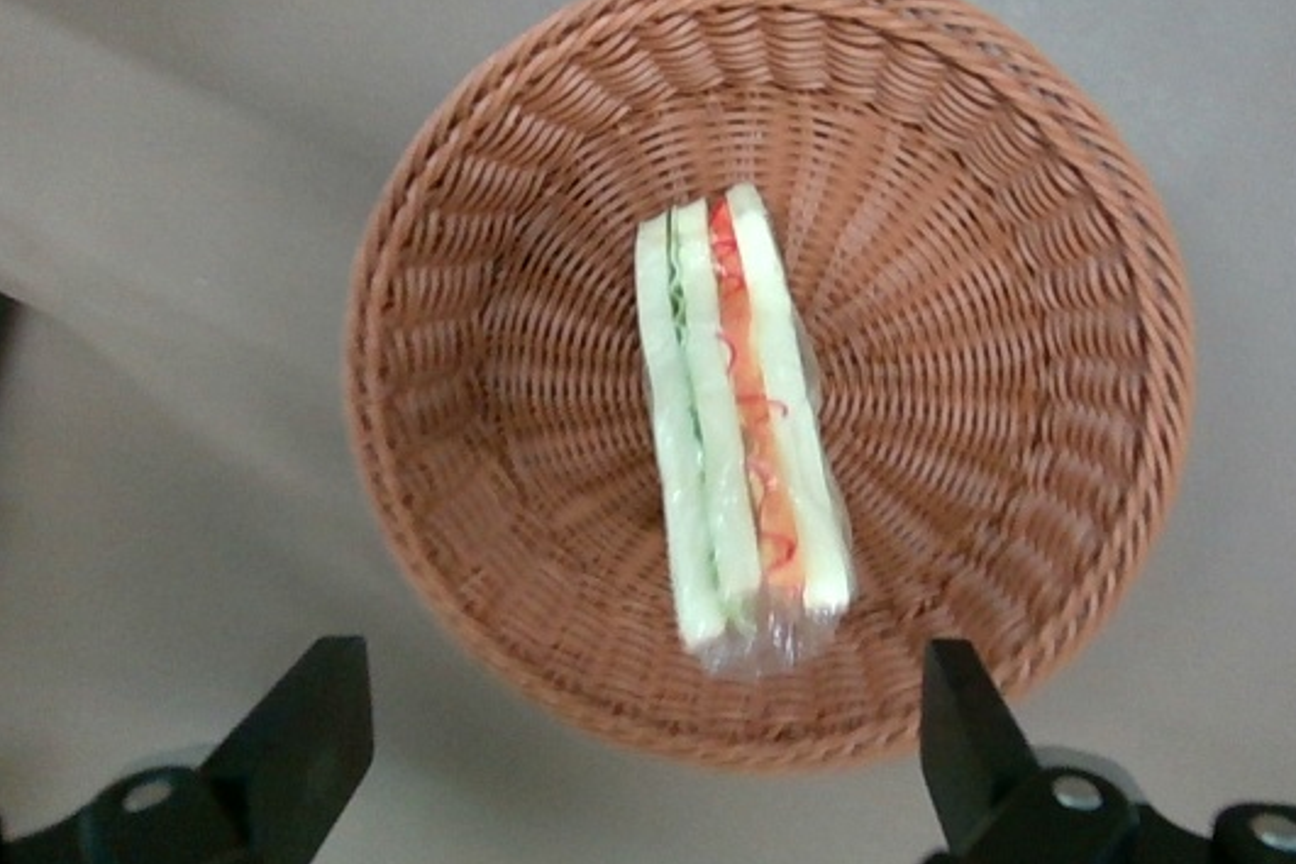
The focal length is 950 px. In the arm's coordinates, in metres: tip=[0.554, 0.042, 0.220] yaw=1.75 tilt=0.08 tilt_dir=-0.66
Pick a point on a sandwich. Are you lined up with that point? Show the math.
Sandwich: at (740, 435)
Going straight down, the gripper lands at: (707, 427)
Offset right in the picture ≈ 0.010 m
Offset up in the picture ≈ -0.002 m
Picture right, in the arm's axes = (cos(yaw), sin(yaw)) = (cos(1.75), sin(1.75)) = (-0.178, 0.984)
Picture up, in the arm's axes = (-sin(yaw), cos(yaw)) = (-0.984, -0.178)
Move = offset right × picture right + offset up × picture up = 0.010 × (-0.178, 0.984) + (-0.002) × (-0.984, -0.178) = (0.000, 0.010) m
Target = tip + move = (0.554, 0.042) + (0.000, 0.010) = (0.554, 0.052) m
Distance to move = √(0.000² + 0.010²) = 0.010 m
Lined up (within 0.02 m)? 0.010 < 0.02, so yes
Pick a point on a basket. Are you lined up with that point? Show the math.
Basket: at (1011, 240)
Going straight down, the gripper lands at: (707, 427)
Offset right in the picture ≈ 0.109 m
Offset up in the picture ≈ 0.047 m
Picture right, in the arm's axes = (cos(yaw), sin(yaw)) = (cos(1.75), sin(1.75)) = (-0.178, 0.984)
Picture up, in the arm's axes = (-sin(yaw), cos(yaw)) = (-0.984, -0.178)
Move = offset right × picture right + offset up × picture up = 0.109 × (-0.178, 0.984) + 0.047 × (-0.984, -0.178) = (-0.066, 0.099) m
Target = tip + move = (0.554, 0.042) + (-0.066, 0.099) = (0.488, 0.141) m
Distance to move = √((-0.066)² + 0.099²) = 0.119 m
Lined up (within 0.02 m)? 0.119 ≥ 0.02, so no
